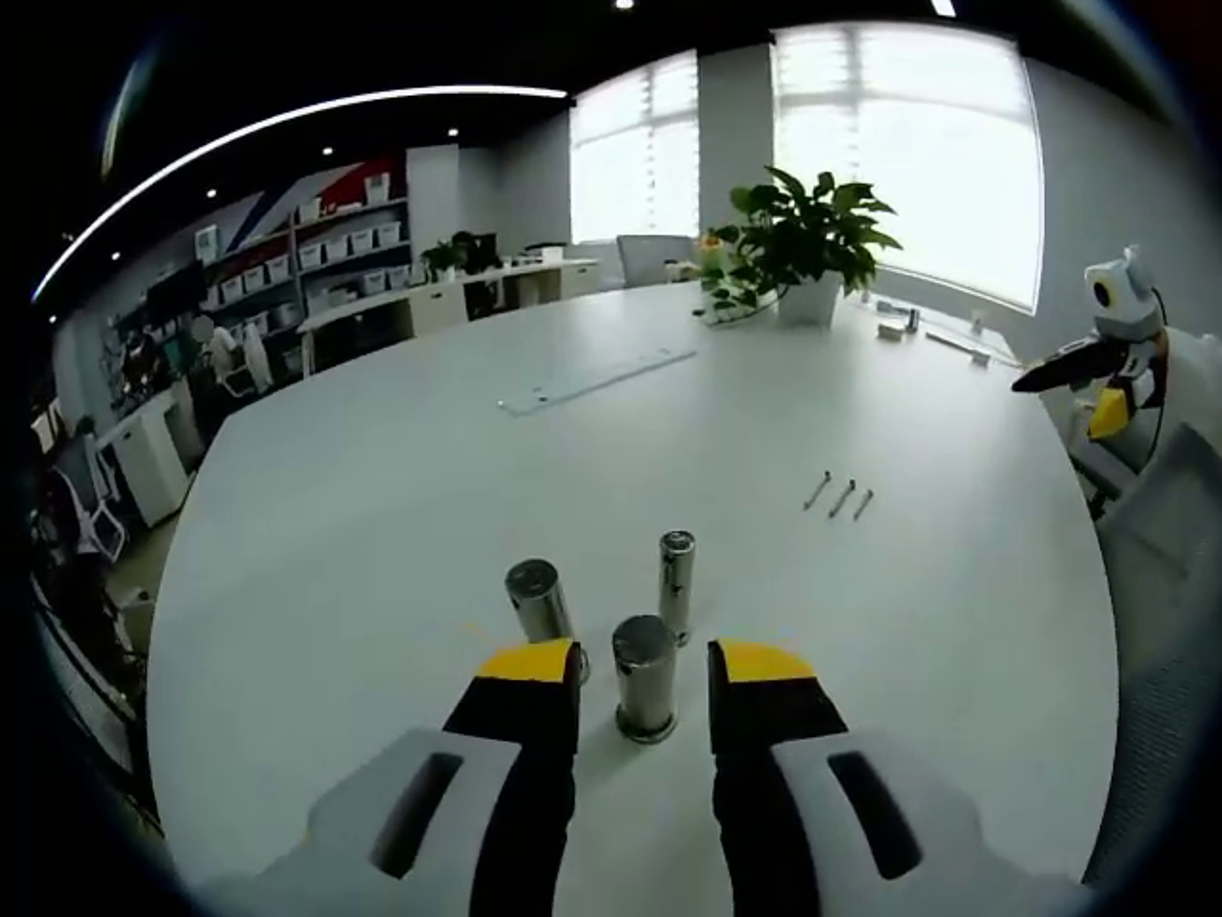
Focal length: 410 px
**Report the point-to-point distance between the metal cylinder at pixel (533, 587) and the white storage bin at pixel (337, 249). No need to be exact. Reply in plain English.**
It's about 514 cm.

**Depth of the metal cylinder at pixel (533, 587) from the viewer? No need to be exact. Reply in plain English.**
About 13 cm.

